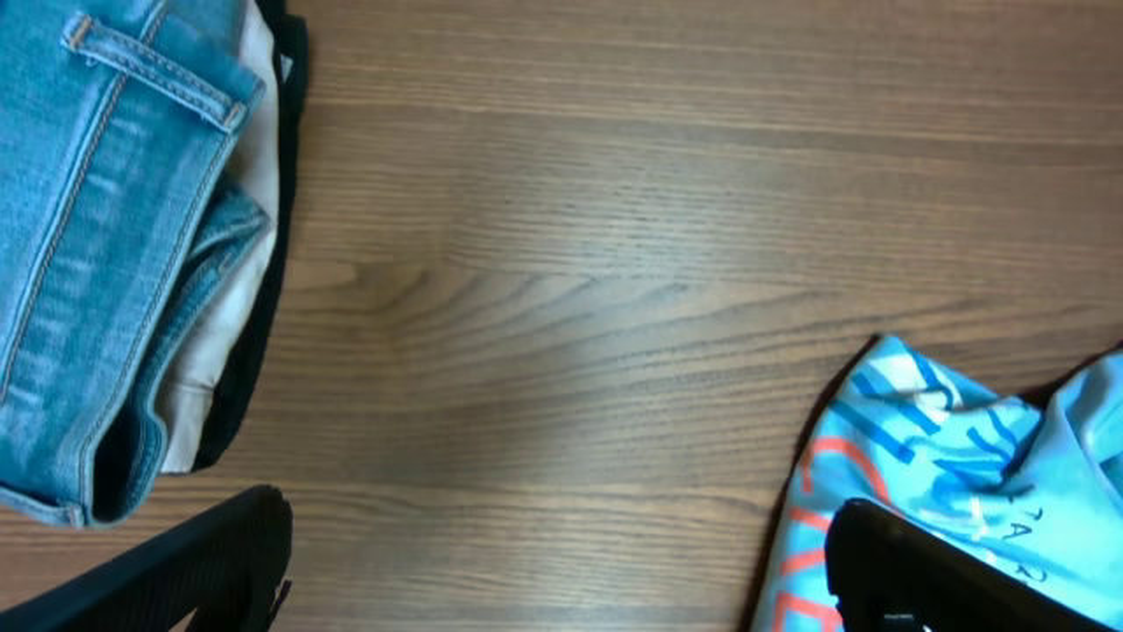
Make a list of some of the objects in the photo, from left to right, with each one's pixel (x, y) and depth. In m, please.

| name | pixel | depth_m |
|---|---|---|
| blue denim jeans | [121, 120] | 0.183 |
| black folded cloth | [236, 385] | 0.292 |
| light blue printed cloth | [1034, 495] | 0.323 |

